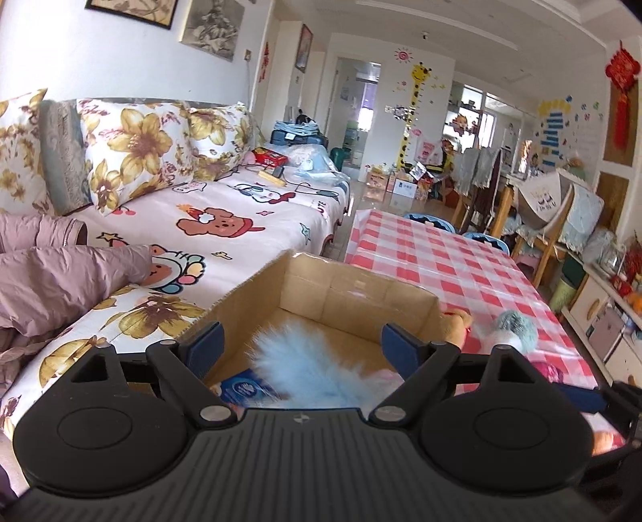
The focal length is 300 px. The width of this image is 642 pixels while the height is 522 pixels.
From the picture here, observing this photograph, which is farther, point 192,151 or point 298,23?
point 298,23

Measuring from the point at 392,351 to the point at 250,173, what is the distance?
5.093 feet

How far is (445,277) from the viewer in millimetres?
722

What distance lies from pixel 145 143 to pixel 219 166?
512mm

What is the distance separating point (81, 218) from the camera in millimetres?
717

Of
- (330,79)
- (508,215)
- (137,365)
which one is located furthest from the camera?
(330,79)

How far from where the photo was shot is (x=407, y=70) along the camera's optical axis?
3.480 meters

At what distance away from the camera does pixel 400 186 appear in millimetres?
3922

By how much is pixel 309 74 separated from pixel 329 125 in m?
1.106

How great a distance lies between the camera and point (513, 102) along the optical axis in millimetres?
3584

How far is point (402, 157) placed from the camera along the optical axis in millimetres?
3934

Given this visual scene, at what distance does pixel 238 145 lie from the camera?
1.407 meters

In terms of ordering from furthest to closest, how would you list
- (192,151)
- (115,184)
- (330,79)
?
(330,79) → (192,151) → (115,184)

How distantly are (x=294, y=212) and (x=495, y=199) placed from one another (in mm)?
1680

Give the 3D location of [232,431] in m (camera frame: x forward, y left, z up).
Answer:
(0.053, 0.015, -0.037)

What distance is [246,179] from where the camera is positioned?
145.4 centimetres

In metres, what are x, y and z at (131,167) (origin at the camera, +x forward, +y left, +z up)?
(0.797, 0.551, 0.275)

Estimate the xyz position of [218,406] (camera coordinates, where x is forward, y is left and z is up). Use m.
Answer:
(0.062, 0.021, -0.036)

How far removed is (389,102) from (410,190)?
130.3 centimetres

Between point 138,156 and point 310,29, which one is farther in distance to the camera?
point 310,29

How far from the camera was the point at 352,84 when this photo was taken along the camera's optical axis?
4.371 meters

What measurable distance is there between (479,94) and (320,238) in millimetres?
4653
